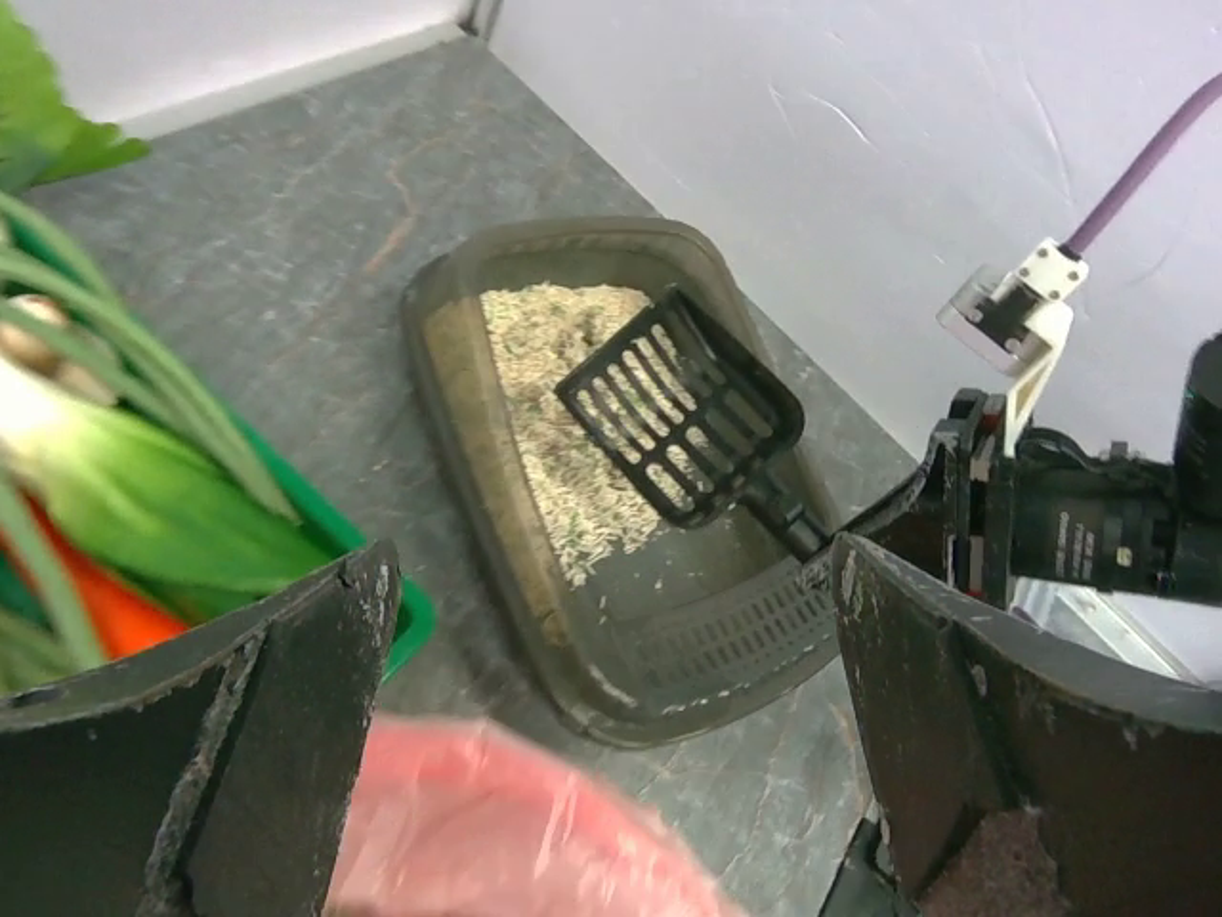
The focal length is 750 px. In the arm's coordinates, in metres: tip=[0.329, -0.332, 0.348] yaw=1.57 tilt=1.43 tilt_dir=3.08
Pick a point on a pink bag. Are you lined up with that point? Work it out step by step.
Pink bag: pixel (472, 822)
Spot straight below the gripper: (389, 789)
Error right in the picture ≈ 0.002 m
Error up in the picture ≈ -0.036 m
Picture right, in the arm's axes = (cos(yaw), sin(yaw)) = (cos(1.57), sin(1.57)) = (0.001, 1.000)
Picture up, in the arm's axes = (-sin(yaw), cos(yaw)) = (-1.000, 0.001)
Move = error right × picture right + error up × picture up = 0.002 × (0.001, 1.000) + (-0.036) × (-1.000, 0.001) = (0.036, 0.002) m
Goal = tip + move = (0.329, -0.332) + (0.036, 0.002) = (0.365, -0.330) m
Distance to move = √(0.036² + 0.002²) = 0.036 m
Lined up (within 0.02 m)? 0.036 ≥ 0.02, so no
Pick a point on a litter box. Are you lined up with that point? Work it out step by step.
Litter box: pixel (684, 631)
Spot straight below the gripper: (389, 789)
Error right in the picture ≈ 0.153 m
Error up in the picture ≈ 0.088 m
Picture right, in the arm's axes = (cos(yaw), sin(yaw)) = (cos(1.57), sin(1.57)) = (0.001, 1.000)
Picture up, in the arm's axes = (-sin(yaw), cos(yaw)) = (-1.000, 0.001)
Move = error right × picture right + error up × picture up = 0.153 × (0.001, 1.000) + 0.088 × (-1.000, 0.001) = (-0.088, 0.153) m
Goal = tip + move = (0.329, -0.332) + (-0.088, 0.153) = (0.241, -0.179) m
Distance to move = √((-0.088)² + 0.153²) = 0.177 m
Lined up (within 0.02 m)? 0.177 ≥ 0.02, so no
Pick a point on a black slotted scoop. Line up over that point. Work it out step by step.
Black slotted scoop: pixel (711, 421)
Spot straight below the gripper: (389, 789)
Error right in the picture ≈ 0.128 m
Error up in the picture ≈ 0.175 m
Picture right, in the arm's axes = (cos(yaw), sin(yaw)) = (cos(1.57), sin(1.57)) = (0.001, 1.000)
Picture up, in the arm's axes = (-sin(yaw), cos(yaw)) = (-1.000, 0.001)
Move = error right × picture right + error up × picture up = 0.128 × (0.001, 1.000) + 0.175 × (-1.000, 0.001) = (-0.175, 0.128) m
Goal = tip + move = (0.329, -0.332) + (-0.175, 0.128) = (0.154, -0.204) m
Distance to move = √((-0.175)² + 0.128²) = 0.217 m
Lined up before the move (within 0.02 m)? 0.217 ≥ 0.02, so no
